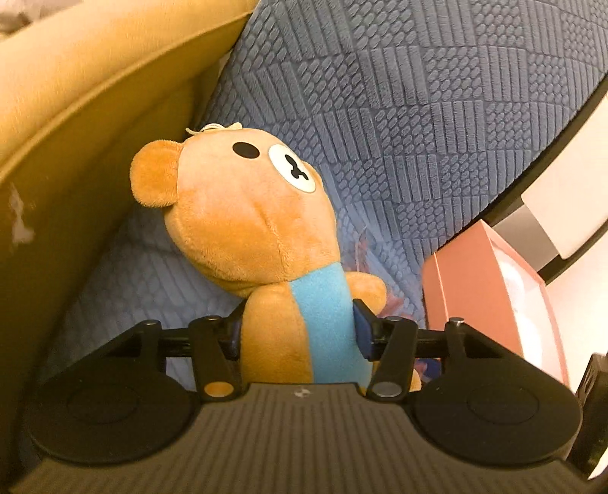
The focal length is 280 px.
Prompt: What depth would a depth sensor at the camera report for the brown plush bear @ 243,228, in centimetres? No need to be exact.
Response: 12 cm

Prompt: What depth would a depth sensor at the camera report for the blue textured cushion @ 418,114, in centimetres? No need to be exact.
Response: 28 cm

Prompt: What depth would a depth sensor at the camera report for pixel 377,117, in centimetres? No need to be exact.
Response: 29 cm

Prompt: What depth would a depth sensor at the camera report for pixel 445,295, in centimetres? No need to be exact.
Response: 35 cm

Prompt: What depth would a depth sensor at the camera report for pixel 455,23, in centimetres? No need to be exact.
Response: 19 cm

Prompt: What depth would a depth sensor at the camera report for pixel 324,310, in centimetres? No need to be exact.
Response: 12 cm

